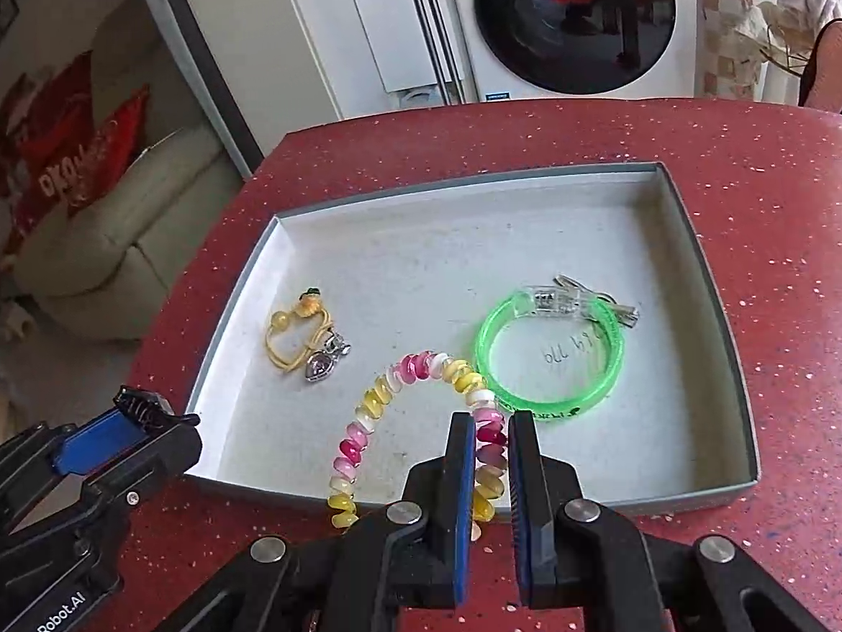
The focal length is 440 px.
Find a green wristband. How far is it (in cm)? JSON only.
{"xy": [553, 302], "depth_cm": 24.9}
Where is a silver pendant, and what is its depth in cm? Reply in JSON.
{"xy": [317, 368], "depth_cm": 25.4}
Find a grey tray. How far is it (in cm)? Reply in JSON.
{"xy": [409, 267], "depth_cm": 29.4}
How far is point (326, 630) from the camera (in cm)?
4.7
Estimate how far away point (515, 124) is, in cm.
39.8
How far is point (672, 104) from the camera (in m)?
0.380
